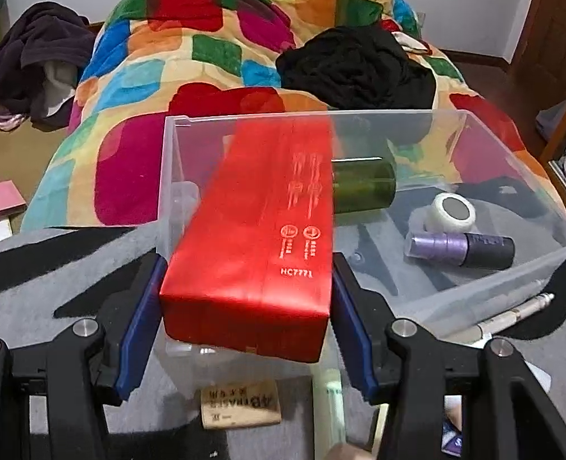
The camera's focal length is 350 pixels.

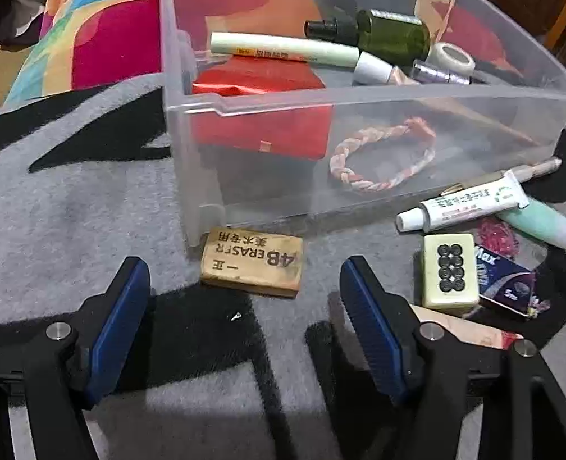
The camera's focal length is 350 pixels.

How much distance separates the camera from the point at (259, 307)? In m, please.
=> By my estimate, the point at (259, 307) is 0.137 m from the camera.
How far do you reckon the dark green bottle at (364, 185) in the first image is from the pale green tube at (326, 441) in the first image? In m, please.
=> The distance of the dark green bottle at (364, 185) in the first image from the pale green tube at (326, 441) in the first image is about 0.175 m.
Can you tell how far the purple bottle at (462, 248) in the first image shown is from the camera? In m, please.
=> The depth at the purple bottle at (462, 248) in the first image shown is 0.226 m.
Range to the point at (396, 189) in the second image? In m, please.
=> The distance from the camera to the point at (396, 189) in the second image comes out to 0.165 m.
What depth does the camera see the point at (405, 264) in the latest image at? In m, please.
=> The camera is separated from the point at (405, 264) in the latest image by 0.157 m.
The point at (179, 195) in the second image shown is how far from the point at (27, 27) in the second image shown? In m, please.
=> The distance from the point at (27, 27) in the second image shown to the point at (179, 195) in the second image shown is 0.786 m.
